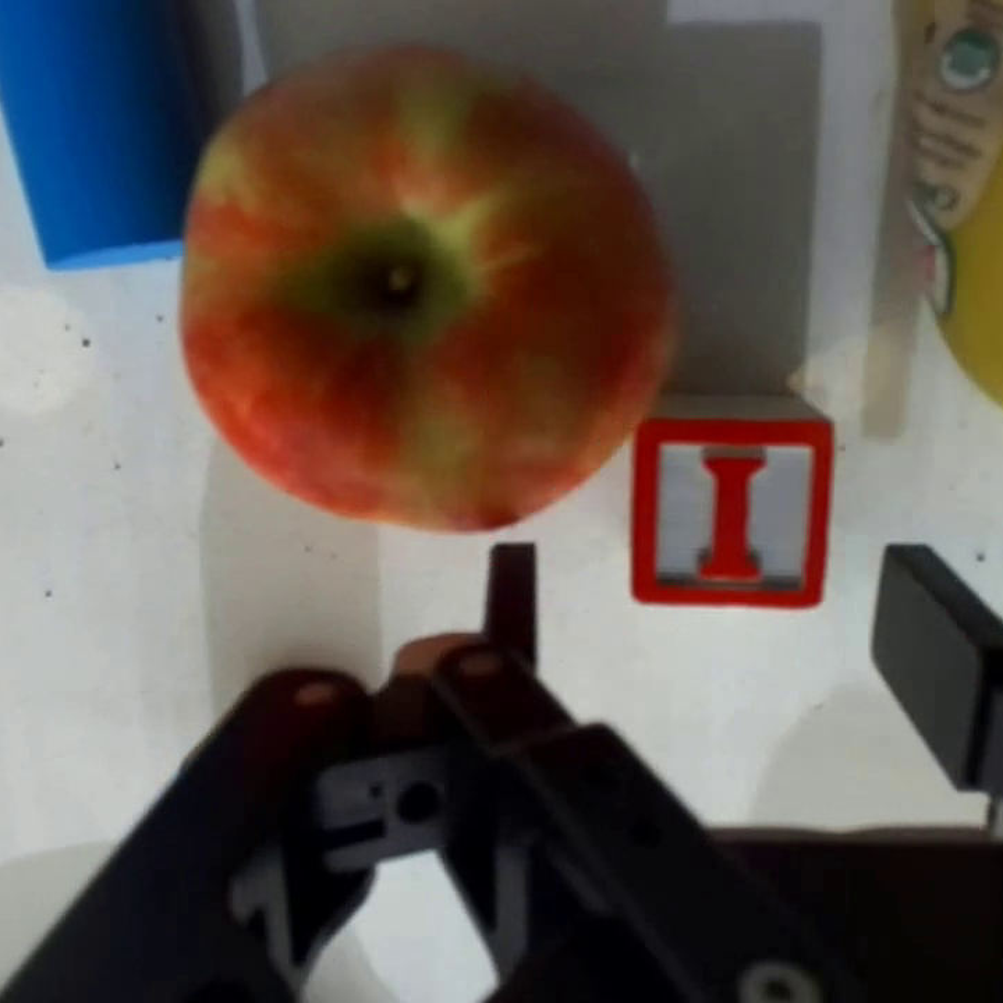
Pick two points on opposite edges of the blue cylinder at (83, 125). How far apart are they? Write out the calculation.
Physical span ≈ 3.0 cm
Opposite edges: (10, 140), (203, 103)
Span in pixels = √((203 - 10)² + (140 - 103)²) = 197 px
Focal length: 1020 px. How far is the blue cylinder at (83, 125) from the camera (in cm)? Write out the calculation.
Distance = focal length × physical span / span in pixels = 1020 × 3.0 / 197 = 15.5 cm
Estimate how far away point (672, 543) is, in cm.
15.2
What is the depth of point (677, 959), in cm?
7.1
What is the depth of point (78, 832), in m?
0.215
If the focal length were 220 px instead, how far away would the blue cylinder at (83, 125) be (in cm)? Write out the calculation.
Distance = focal length × physical span / span in pixels = 220 × 3.0 / 197 = 3.4 cm
